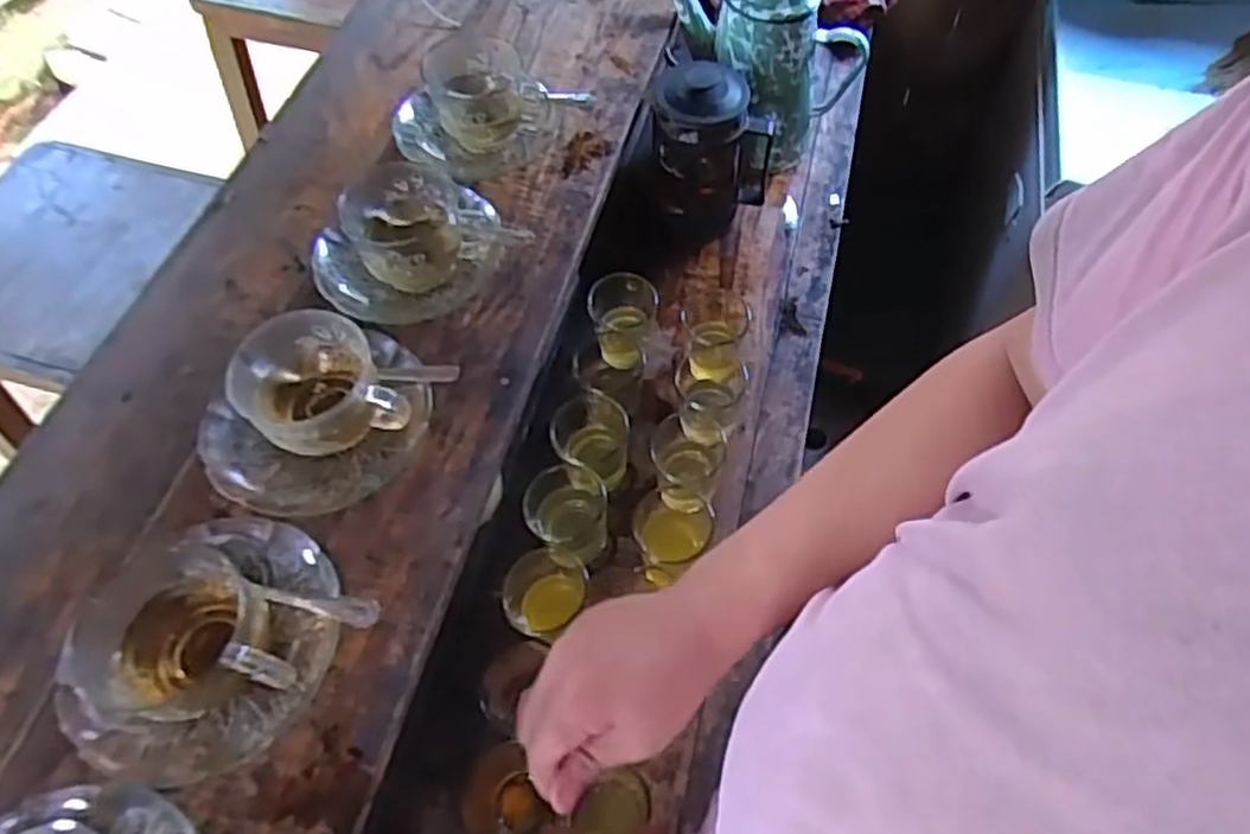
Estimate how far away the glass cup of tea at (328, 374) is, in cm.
54.2
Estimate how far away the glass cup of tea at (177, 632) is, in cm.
46.1
